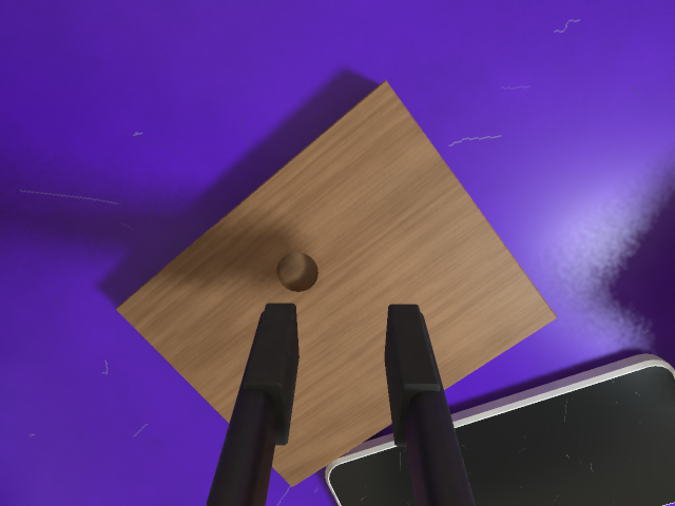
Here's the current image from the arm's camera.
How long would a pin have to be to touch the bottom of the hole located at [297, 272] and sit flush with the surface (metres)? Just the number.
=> 0.005
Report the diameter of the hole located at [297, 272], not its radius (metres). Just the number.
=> 0.016
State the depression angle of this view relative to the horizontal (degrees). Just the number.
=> 75
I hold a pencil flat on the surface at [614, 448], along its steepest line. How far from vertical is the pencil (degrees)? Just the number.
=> 90
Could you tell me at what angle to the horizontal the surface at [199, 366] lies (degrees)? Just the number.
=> 0
